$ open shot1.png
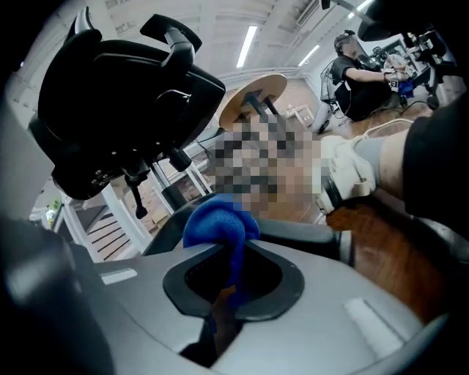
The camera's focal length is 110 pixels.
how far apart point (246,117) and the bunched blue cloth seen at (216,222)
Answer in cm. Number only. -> 170
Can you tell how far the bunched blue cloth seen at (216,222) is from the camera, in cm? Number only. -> 10
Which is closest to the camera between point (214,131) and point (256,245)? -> point (256,245)
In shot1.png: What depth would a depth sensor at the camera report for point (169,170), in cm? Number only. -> 253
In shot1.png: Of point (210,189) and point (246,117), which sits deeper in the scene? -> point (210,189)
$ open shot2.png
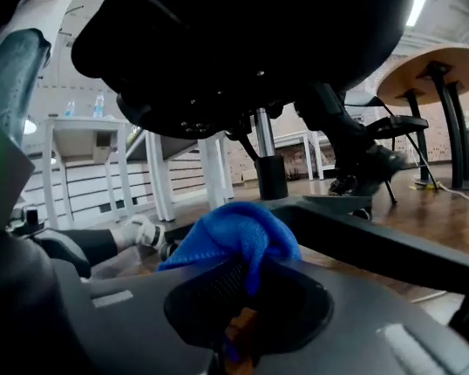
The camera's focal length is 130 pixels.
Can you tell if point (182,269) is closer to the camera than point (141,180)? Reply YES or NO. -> YES
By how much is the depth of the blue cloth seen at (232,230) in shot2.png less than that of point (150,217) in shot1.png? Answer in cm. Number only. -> 225
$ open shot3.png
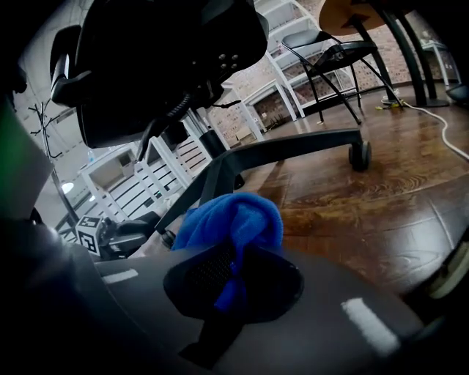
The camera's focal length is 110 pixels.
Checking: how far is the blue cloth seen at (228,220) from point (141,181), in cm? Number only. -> 191
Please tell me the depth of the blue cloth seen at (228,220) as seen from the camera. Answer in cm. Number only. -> 10
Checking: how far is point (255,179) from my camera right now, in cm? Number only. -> 46
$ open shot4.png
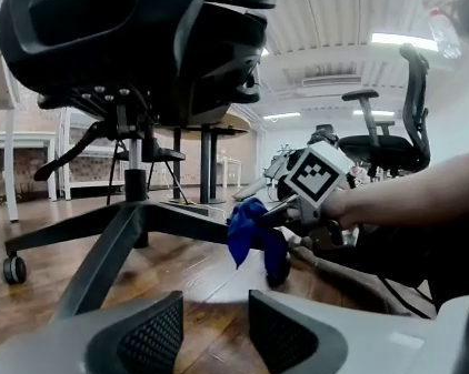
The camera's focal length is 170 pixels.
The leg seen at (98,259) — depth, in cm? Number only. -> 16
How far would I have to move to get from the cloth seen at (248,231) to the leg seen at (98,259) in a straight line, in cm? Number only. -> 24
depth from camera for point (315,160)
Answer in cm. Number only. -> 22
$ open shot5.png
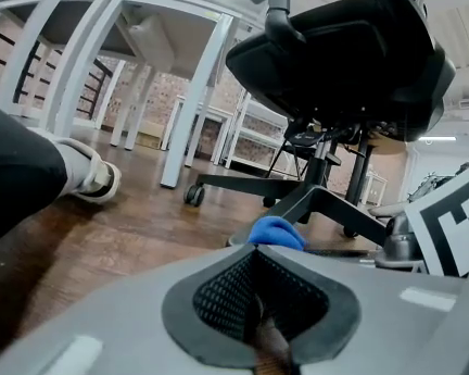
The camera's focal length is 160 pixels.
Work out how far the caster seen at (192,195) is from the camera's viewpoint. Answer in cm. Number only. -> 49
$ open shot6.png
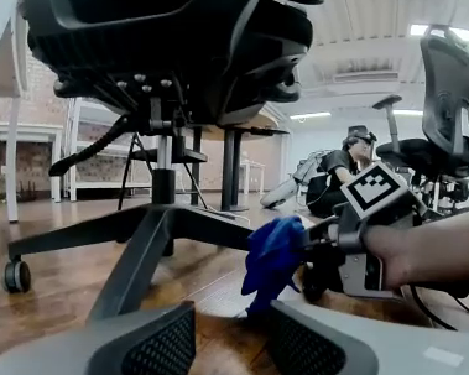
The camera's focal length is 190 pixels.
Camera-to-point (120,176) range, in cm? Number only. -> 250
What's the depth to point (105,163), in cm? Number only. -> 233
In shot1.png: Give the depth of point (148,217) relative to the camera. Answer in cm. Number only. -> 233
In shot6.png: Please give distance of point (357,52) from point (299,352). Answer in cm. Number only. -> 468
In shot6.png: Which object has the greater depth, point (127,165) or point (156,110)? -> point (127,165)
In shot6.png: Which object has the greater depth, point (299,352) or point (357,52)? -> point (357,52)
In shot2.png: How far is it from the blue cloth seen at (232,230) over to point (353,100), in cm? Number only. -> 120
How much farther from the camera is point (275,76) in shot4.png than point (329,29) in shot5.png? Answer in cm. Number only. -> 370
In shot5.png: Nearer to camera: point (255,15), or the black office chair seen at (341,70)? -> black office chair seen at (341,70)
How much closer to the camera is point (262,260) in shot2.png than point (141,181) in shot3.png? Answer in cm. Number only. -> 128
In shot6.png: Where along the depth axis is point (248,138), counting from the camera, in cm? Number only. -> 199
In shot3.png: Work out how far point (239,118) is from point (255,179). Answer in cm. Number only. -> 270
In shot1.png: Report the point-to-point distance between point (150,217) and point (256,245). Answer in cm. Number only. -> 325
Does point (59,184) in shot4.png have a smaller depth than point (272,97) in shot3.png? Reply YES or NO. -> YES
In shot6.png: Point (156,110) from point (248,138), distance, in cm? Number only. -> 177
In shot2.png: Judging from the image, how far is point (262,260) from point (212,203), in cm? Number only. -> 52
